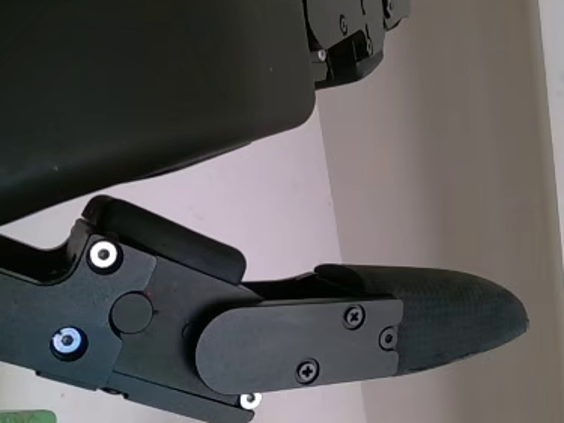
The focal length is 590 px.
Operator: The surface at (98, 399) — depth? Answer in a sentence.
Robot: Looking through the camera, the surface at (98, 399) is about 241 millimeters away.
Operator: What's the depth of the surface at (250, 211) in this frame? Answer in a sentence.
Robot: From the lens, the surface at (250, 211) is about 395 millimeters away.
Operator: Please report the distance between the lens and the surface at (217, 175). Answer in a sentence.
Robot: The z-distance from the camera to the surface at (217, 175) is 359 millimeters.
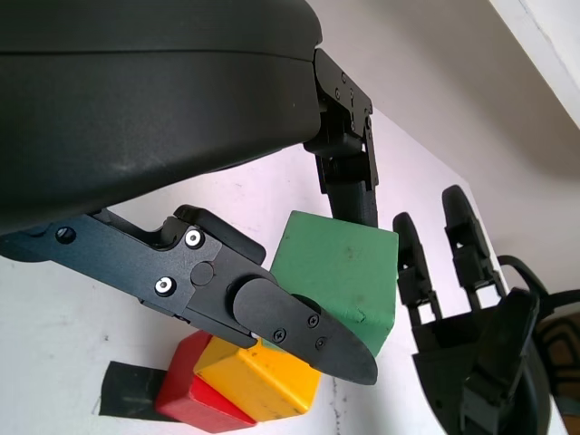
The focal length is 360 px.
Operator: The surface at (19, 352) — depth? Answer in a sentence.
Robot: Looking through the camera, the surface at (19, 352) is about 171 millimeters away.
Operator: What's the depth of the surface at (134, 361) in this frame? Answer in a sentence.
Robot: From the lens, the surface at (134, 361) is about 203 millimeters away.
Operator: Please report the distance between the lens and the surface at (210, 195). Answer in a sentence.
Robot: The z-distance from the camera to the surface at (210, 195) is 277 millimeters.
